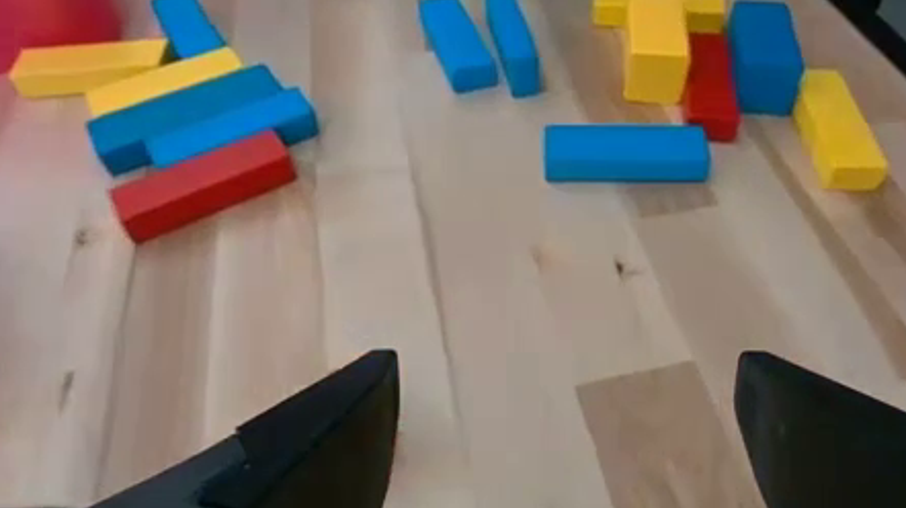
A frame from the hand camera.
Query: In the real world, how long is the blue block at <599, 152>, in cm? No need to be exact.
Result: 7 cm, roughly.
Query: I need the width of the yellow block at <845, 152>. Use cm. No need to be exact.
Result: The yellow block at <845, 152>: about 3 cm.
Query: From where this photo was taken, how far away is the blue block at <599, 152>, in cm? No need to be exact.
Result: Estimated at 30 cm.
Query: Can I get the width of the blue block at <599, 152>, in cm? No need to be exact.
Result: It's about 3 cm across.
